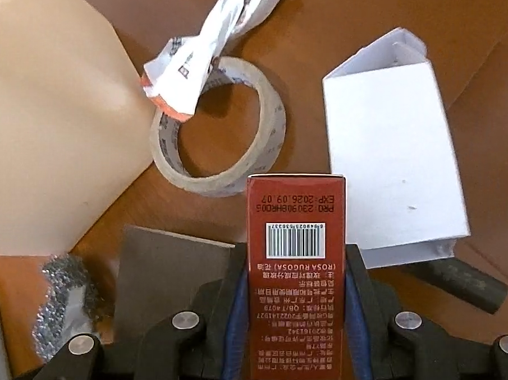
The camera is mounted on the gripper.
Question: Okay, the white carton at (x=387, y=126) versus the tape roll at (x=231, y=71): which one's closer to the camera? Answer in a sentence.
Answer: Of the two, the white carton at (x=387, y=126) and the tape roll at (x=231, y=71), the one nearest the camera is the white carton.

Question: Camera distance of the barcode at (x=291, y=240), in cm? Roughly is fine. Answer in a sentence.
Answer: The barcode at (x=291, y=240) has a depth from the camera of 10 centimeters.

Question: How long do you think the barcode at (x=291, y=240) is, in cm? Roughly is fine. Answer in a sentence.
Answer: The longest side of the barcode at (x=291, y=240) is approximately 2 centimeters.

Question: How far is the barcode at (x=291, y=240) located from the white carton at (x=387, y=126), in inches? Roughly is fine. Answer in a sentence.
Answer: The segment joining the barcode at (x=291, y=240) and the white carton at (x=387, y=126) has a length of 3 inches.

